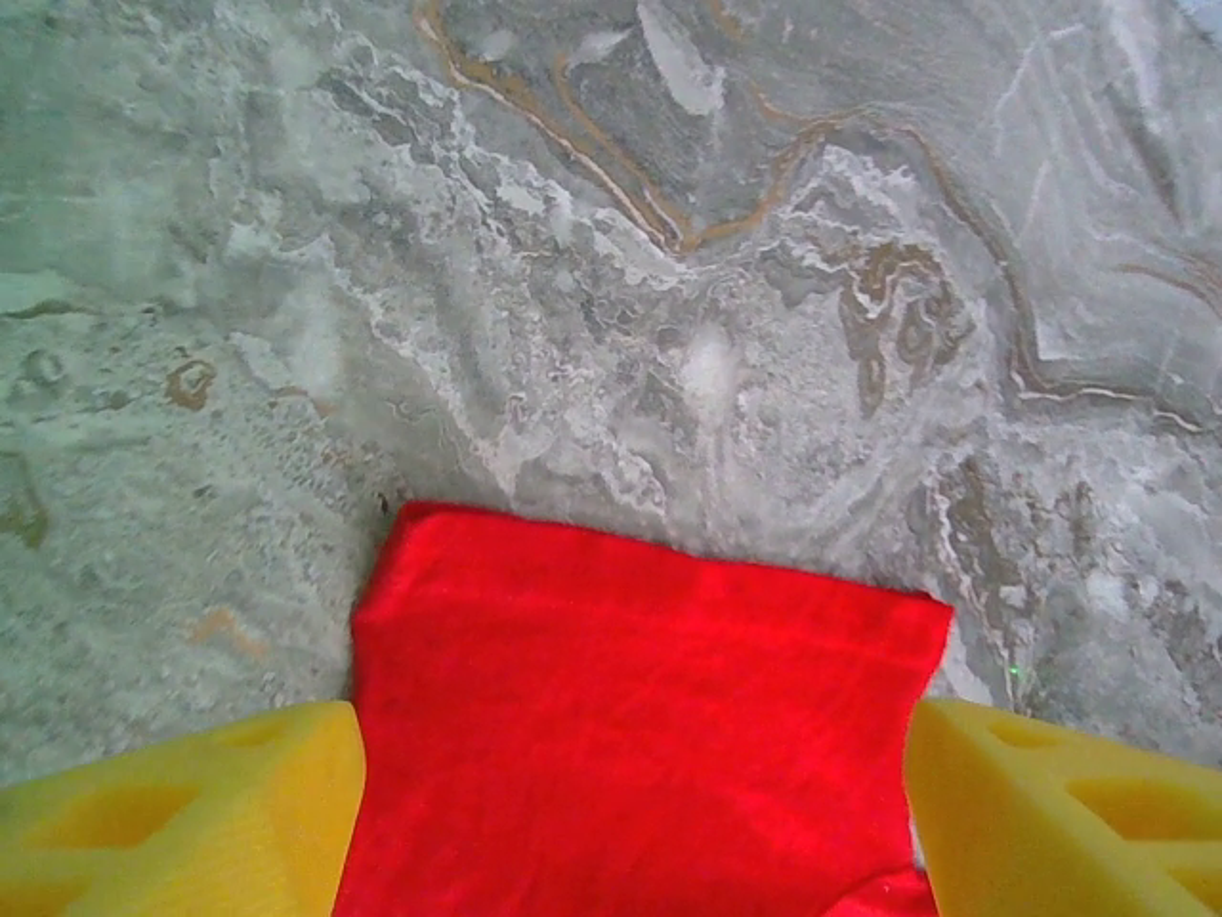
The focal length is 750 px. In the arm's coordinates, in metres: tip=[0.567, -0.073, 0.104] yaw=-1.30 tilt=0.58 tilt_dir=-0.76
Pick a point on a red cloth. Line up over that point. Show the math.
Red cloth: at (621, 726)
Spot straight below the gripper: (457, 577)
Error right in the picture ≈ 0.041 m
Error up in the picture ≈ -0.047 m
Picture right, in the arm's axes = (cos(yaw), sin(yaw)) = (cos(-1.30), sin(-1.30)) = (0.267, -0.964)
Picture up, in the arm's axes = (-sin(yaw), cos(yaw)) = (0.964, 0.267)
Move = error right · picture right + error up · picture up = 0.041 · (0.267, -0.964) + (-0.047) · (0.964, 0.267) = (-0.034, -0.052) m
Goal = tip + move = (0.567, -0.073) + (-0.034, -0.052) = (0.533, -0.125) m
Length of the move = √((-0.034)² + (-0.052)²) = 0.062 m
Lined up before the move (within 0.02 m)? 0.062 ≥ 0.02, so no
